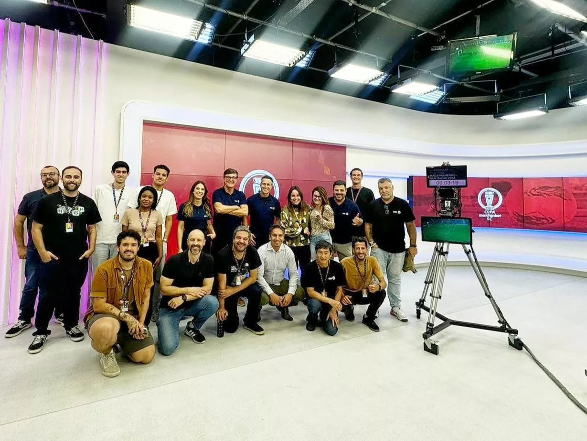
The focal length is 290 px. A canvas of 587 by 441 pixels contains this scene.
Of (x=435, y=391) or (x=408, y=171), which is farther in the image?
(x=408, y=171)

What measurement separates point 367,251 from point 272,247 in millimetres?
1103

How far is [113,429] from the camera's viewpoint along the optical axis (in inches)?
69.8

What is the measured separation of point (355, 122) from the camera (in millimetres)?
6172

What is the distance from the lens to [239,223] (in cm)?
393

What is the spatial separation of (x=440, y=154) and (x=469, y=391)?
6.25m

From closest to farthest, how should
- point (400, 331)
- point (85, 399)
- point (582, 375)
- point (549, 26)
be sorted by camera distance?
1. point (85, 399)
2. point (582, 375)
3. point (400, 331)
4. point (549, 26)

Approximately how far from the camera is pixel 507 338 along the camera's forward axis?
3168 millimetres

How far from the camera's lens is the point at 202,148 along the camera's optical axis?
460 cm

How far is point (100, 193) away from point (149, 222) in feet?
2.25

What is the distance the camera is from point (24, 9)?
3.58 meters

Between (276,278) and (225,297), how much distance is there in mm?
671

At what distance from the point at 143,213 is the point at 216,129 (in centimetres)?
197

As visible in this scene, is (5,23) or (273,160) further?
(273,160)

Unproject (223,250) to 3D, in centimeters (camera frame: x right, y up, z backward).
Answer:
(-77, -33, -324)

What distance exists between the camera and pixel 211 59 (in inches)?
189

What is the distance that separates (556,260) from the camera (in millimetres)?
6730

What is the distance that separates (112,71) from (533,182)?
8593 millimetres

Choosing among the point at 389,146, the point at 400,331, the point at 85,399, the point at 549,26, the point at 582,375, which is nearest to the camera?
the point at 85,399

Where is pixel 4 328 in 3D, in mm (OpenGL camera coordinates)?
(-3209, -1201, -3275)

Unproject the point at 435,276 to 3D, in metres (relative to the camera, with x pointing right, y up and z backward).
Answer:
(1.49, -0.59, -3.09)

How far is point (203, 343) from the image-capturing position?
2.97 m

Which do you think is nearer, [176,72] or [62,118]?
[62,118]
